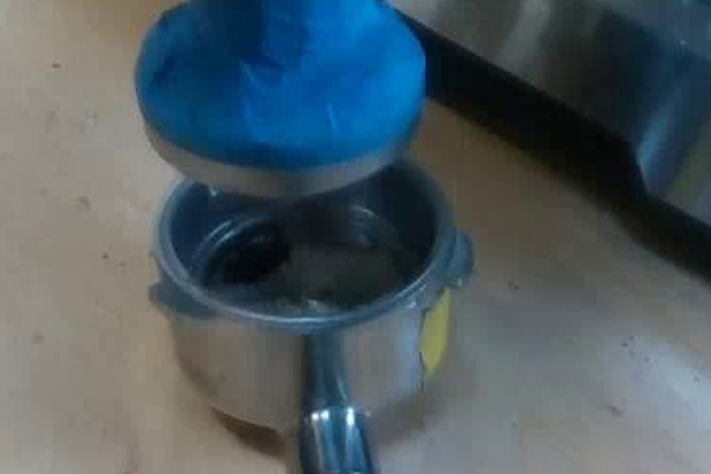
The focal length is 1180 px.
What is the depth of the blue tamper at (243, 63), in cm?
20.3
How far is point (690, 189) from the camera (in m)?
0.274
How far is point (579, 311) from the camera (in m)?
0.277
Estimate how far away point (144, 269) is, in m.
0.276
